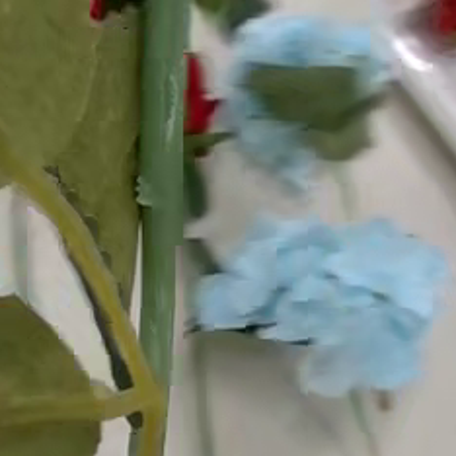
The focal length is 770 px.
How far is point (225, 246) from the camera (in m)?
0.557
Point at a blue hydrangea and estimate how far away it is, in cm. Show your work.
Position in the image: (365, 304)
Edge pixels: (197, 306), (437, 306)
Size in pixels = 437 − 197 = 240 px
Physical size ≈ 14.7 cm
Distance = focal length × physical size / size in pixels = 770 × 14.7 / 240 = 47.2 cm
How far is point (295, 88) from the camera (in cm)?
53.4
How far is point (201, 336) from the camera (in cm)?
50.8
